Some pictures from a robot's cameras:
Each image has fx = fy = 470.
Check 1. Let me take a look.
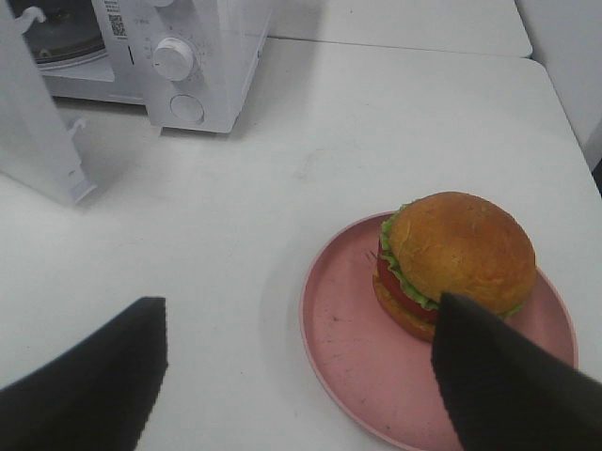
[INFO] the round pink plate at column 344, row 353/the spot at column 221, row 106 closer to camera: The round pink plate at column 344, row 353.
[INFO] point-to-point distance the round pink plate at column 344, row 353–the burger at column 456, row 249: 12 cm.
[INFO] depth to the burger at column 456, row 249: 32 cm.
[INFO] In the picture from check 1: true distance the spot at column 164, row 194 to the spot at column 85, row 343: 41 cm.
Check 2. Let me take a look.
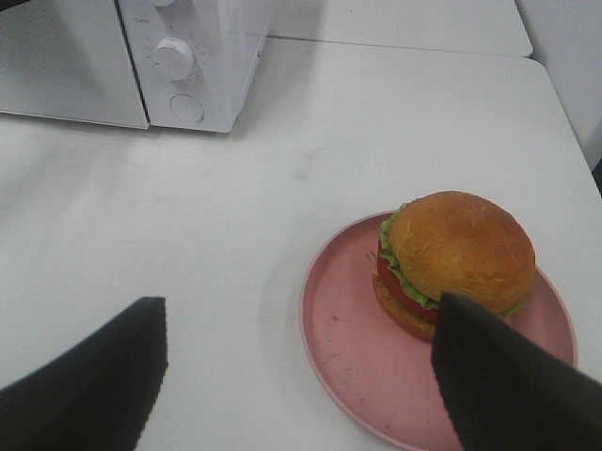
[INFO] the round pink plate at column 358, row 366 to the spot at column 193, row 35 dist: 33 cm.
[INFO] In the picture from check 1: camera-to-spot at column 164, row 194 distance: 49 cm.
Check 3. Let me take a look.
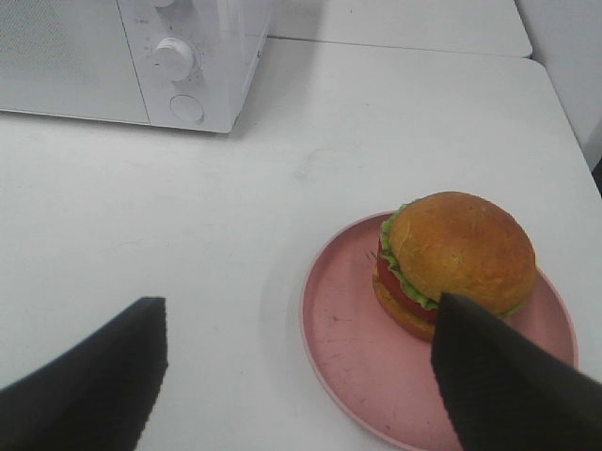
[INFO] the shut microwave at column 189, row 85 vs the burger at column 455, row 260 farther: The shut microwave.
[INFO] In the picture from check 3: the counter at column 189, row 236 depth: 45 cm.
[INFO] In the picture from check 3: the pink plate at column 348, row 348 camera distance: 38 cm.
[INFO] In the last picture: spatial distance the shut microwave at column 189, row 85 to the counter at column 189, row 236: 16 cm.
